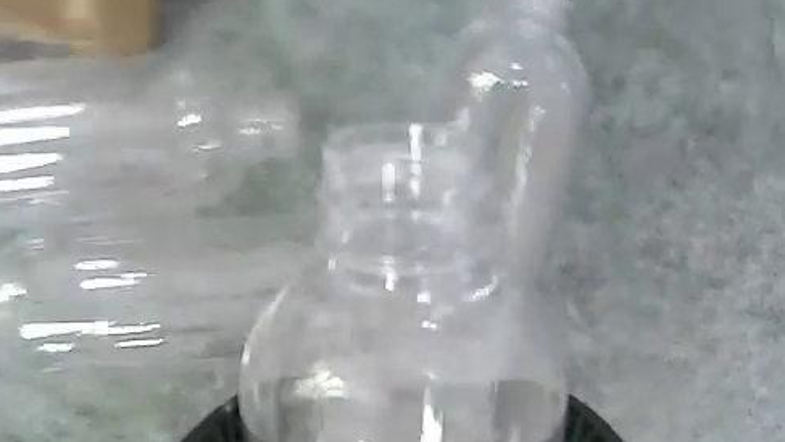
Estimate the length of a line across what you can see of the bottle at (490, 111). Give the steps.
Physical span ≈ 4.6 cm
Edges: (435, 101), (579, 129)
Span in the image = sqrt((579 - 435)^2 + (129 - 101)^2) = 147 px
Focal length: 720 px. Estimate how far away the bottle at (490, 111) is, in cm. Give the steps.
Depth = focal length * physical span / span in the image = 720 * 4.6 / 147 = 22.5 cm
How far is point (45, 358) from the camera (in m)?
0.22
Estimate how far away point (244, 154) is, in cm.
21.7
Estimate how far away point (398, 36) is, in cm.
21.7
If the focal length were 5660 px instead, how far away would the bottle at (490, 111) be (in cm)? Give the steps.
Depth = focal length * physical span / span in the image = 5660 * 4.6 / 147 = 177.1 cm
